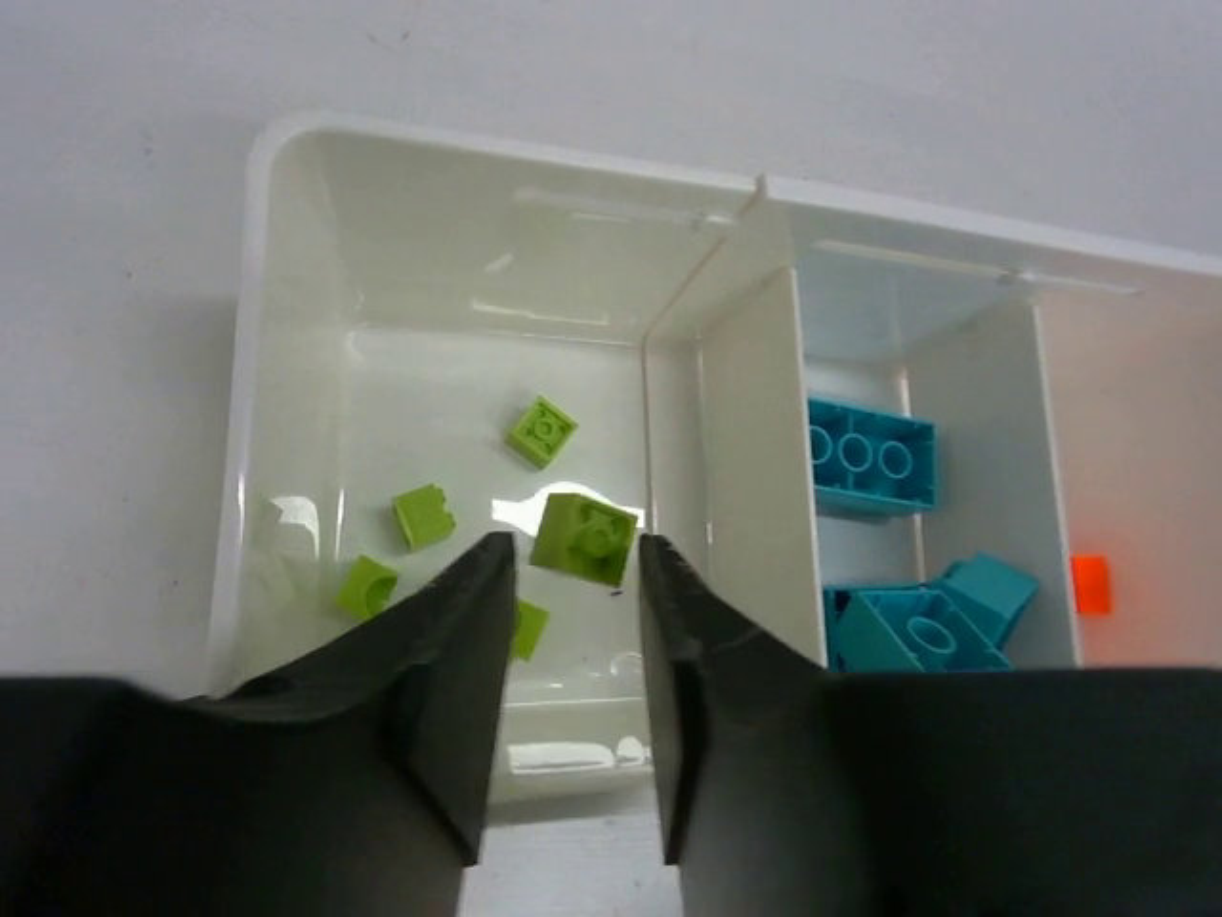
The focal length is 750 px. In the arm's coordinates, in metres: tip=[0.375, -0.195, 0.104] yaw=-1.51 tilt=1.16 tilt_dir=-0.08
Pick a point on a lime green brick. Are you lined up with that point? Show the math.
Lime green brick: pixel (531, 619)
Spot straight below the gripper: (509, 590)
Error right in the image ≈ 0.005 m
Error up in the image ≈ -0.009 m
Image right, in the arm's axes = (cos(yaw), sin(yaw)) = (cos(-1.51), sin(-1.51)) = (0.061, -0.998)
Image up, in the arm's axes = (-sin(yaw), cos(yaw)) = (0.998, 0.061)
Move = error right · image right + error up · image up = 0.005 · (0.061, -0.998) + (-0.009) · (0.998, 0.061) = (-0.009, -0.006) m
Goal = tip + move = (0.375, -0.195) + (-0.009, -0.006) = (0.366, -0.201) m
Distance to move = √((-0.009)² + (-0.006)²) = 0.011 m
Lined up (within 0.02 m)? 0.011 < 0.02, so yes
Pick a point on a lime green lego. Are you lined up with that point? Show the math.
Lime green lego: pixel (583, 539)
Spot straight below the gripper: (509, 590)
Error right in the image ≈ 0.020 m
Error up in the image ≈ 0.015 m
Image right, in the arm's axes = (cos(yaw), sin(yaw)) = (cos(-1.51), sin(-1.51)) = (0.061, -0.998)
Image up, in the arm's axes = (-sin(yaw), cos(yaw)) = (0.998, 0.061)
Move = error right · image right + error up · image up = 0.020 · (0.061, -0.998) + 0.015 · (0.998, 0.061) = (0.016, -0.019) m
Goal = tip + move = (0.375, -0.195) + (0.016, -0.019) = (0.391, -0.214) m
Distance to move = √(0.016² + (-0.019)²) = 0.025 m
Lined up (within 0.02 m)? 0.025 ≥ 0.02, so no
